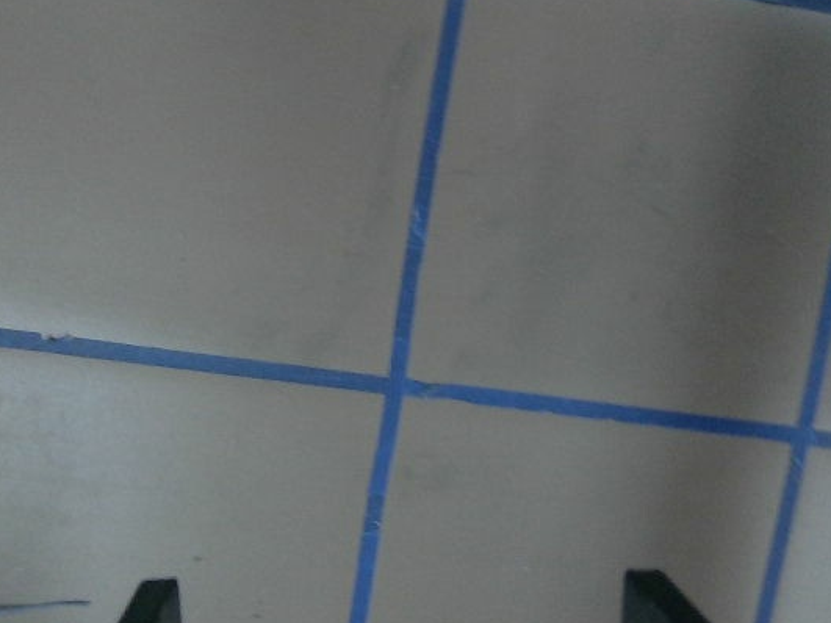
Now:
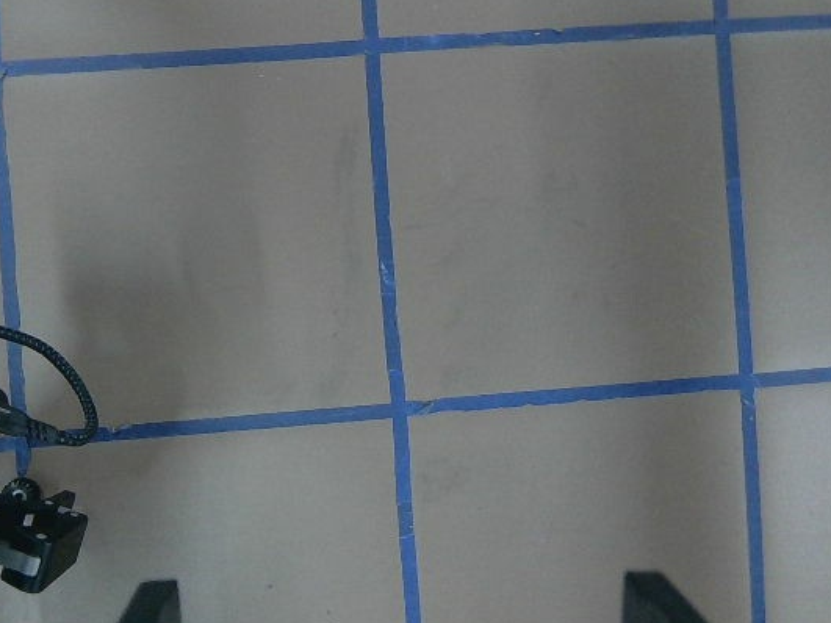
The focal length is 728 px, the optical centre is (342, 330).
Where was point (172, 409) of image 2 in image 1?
[125, 328]
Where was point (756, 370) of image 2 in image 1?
[816, 425]
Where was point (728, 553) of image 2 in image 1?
out of view
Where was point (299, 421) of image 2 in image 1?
[275, 375]
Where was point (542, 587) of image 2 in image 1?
[512, 622]
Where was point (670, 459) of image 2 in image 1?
[692, 508]
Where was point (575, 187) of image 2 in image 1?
[665, 166]
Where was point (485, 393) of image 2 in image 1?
[501, 389]
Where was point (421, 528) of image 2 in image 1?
[391, 528]
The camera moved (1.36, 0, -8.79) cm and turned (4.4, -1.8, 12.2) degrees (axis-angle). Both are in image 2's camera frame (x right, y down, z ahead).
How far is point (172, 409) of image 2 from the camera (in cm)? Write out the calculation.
Match in image 1: (125, 328)
Lens distortion: small
Without the rotation = (125, 328) rotated by (-4.4, 1.8, -12.2) degrees = (159, 427)
Shift in y = 427 - 409 = 18 px
Pixels from centre = 427 - 330 = 97 px
Depth = (focal length * move down - pixels from centre * move ahead) / shift = (728 * 0 - 97 * (-8.79)) / 18 = (0 - (-852.63)) / 18 = 852.63 / 18 = 47.4 cm
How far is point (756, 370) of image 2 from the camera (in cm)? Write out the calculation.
Match in image 1: (816, 425)
Lens distortion: small
Without the rotation = (816, 425) rotated by (-4.4, 1.8, -12.2) degrees = (869, 376)
Shift in x = 869 - 756 = 113 px
Pixels from centre = 869 - 342 = 527 px
Depth = (focal length * move right - pixels from centre * move ahead) / shift = (728 * 1.36 - 527 * (-8.79)) / 113 = (990.08 - (-4632.33)) / 113 = 5622.41 / 113 = 49.8 cm
